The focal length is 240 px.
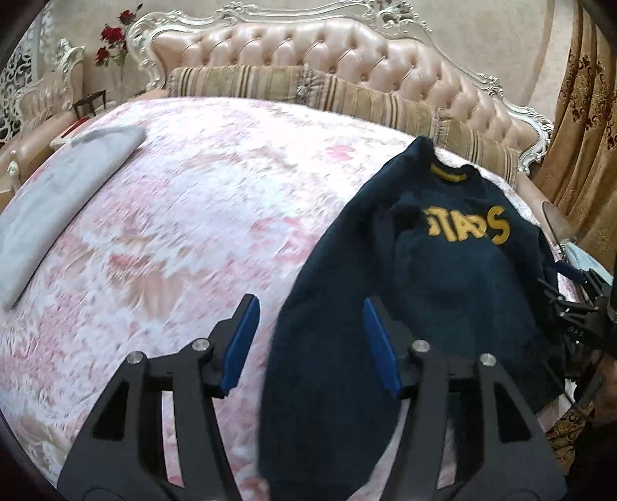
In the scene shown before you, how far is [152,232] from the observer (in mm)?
196

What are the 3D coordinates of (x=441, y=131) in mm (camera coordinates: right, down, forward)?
(485, -415, 726)

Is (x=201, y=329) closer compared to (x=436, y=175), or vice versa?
(x=201, y=329)

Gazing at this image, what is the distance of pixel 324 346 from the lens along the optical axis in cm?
15.1

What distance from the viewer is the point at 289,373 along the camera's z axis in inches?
5.36

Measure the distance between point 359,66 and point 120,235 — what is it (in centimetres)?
93.9

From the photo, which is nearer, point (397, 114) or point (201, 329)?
point (201, 329)

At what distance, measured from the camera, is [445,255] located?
23.0 centimetres

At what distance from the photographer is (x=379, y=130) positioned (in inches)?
19.59

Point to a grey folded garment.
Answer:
(58, 200)

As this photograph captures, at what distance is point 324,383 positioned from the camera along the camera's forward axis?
13.4cm

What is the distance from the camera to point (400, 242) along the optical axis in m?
0.23

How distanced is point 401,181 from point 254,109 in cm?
35.6

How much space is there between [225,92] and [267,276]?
2.475ft

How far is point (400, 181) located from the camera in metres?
0.29

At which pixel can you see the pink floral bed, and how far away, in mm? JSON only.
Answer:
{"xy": [185, 216], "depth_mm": 218}

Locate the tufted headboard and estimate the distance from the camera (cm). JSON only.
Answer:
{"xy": [347, 54], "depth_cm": 69.9}

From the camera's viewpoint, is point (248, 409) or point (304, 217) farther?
point (304, 217)

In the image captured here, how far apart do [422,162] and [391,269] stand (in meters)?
0.21

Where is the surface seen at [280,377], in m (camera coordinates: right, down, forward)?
(-0.020, 0.087, 0.134)
